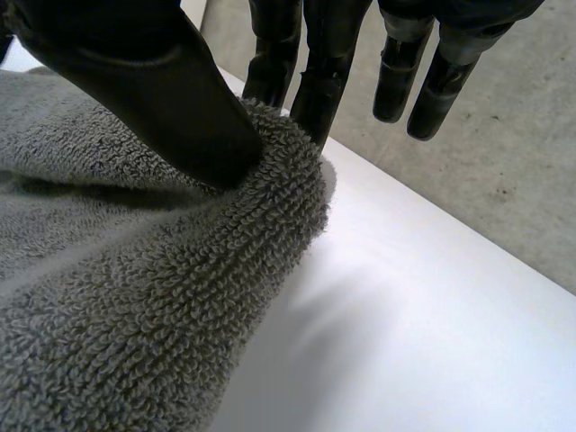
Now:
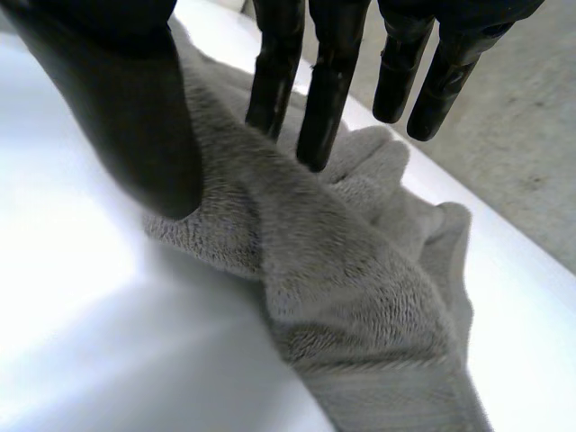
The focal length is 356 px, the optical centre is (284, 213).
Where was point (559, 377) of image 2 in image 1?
[552, 413]
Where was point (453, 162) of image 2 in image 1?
[421, 181]
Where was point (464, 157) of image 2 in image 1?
[431, 176]
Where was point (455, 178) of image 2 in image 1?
[426, 197]
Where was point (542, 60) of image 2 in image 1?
[490, 75]
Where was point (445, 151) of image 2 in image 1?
[411, 171]
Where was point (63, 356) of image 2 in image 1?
out of view
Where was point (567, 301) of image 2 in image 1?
[551, 317]
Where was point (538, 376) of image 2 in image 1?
[530, 417]
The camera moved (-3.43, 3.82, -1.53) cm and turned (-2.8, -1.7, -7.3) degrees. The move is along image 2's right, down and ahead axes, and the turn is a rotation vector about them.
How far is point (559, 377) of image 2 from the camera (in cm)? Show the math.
Match in image 1: (552, 413)
Lens distortion: small
With the camera's turn undone = (552, 413) rotated by (2.8, 1.7, 7.3) degrees = (534, 427)
Shift in y = 427 - 377 = 50 px
Pixels from centre = 427 - 213 = 214 px
Depth = (focal length × move down - pixels from centre × move ahead) / shift = (356 × 3.82 - 214 × (-1.53)) / 50 = (1359.92 - (-327.42)) / 50 = 1687.34 / 50 = 33.7 cm
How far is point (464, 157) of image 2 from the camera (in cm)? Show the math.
Match in image 1: (431, 176)
Lens distortion: small
With the camera's turn undone = (431, 176) rotated by (2.8, 1.7, 7.3) degrees = (449, 178)
Shift in y = 178 - 157 = 21 px
Pixels from centre = 178 - 213 = -35 px
Depth = (focal length × move down - pixels from centre × move ahead) / shift = (356 × 3.82 - (-35) × (-1.53)) / 21 = (1359.92 - 53.55) / 21 = 1306.37 / 21 = 62.2 cm
